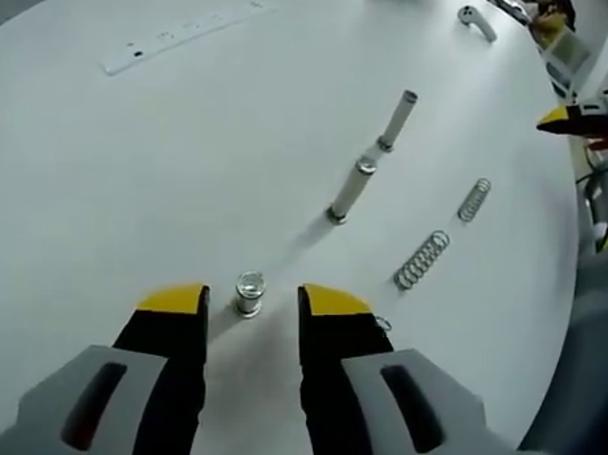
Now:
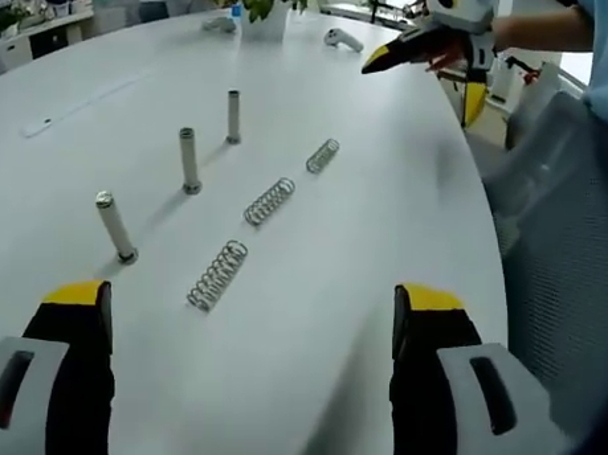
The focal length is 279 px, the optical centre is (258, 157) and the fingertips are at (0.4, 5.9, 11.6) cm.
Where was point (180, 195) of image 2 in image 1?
[323, 220]
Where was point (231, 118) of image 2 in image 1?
[394, 121]
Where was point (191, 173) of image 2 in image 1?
[344, 202]
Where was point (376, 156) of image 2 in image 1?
[519, 204]
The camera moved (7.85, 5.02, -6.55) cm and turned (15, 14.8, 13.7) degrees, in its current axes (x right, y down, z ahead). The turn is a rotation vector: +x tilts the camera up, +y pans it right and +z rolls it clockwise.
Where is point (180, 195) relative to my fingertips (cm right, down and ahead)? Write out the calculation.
Same point in image 1: (323, 220)
Lens distortion: small
With the camera's turn undone = (323, 220) rotated by (-15, -14.8, -13.7) degrees = (275, 289)
Disparity in x = 275 - 180 = 95 px
Pixels from centre = 275 - 258 = 17 px
Depth = (focal length · move right - pixels from centre · move ahead) / disparity = (279 · 7.85 - 17 · (-6.55)) / 95 = (2190.15 - (-111.35)) / 95 = 2301.5 / 95 = 24.2 cm
Right of the camera = (x - centre x) · depth / focal length = (180 - 258) · 24.2 / 279 = -6.8 cm
Down from the camera = (y - centre y) · depth / focal length = (195 - 157) · 24.2 / 279 = 3.3 cm
Offset = (right, down, depth) - fingertips = (-6.8, 3.3, 24.2) - (0.4, 5.9, 11.6) = (-7.2, -2.6, 12.6) cm
Would closing now pinch that exact spot? no
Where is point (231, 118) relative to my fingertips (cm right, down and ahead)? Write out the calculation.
Same point in image 1: (394, 121)
Lens distortion: too large to triangulate
Depth by eye ≈ 29.0 cm
Right of the camera = (x - centre x) · depth / focal length = (231 - 258) · 29.0 / 279 = -2.8 cm
Down from the camera = (y - centre y) · depth / focal length = (118 - 157) · 29.0 / 279 = -4.1 cm
Offset = (right, down, depth) - fingertips = (-2.8, -4.1, 29.0) - (0.4, 5.9, 11.6) = (-3.2, -10.0, 17.4) cm
Would closing now pinch that exact spot? no
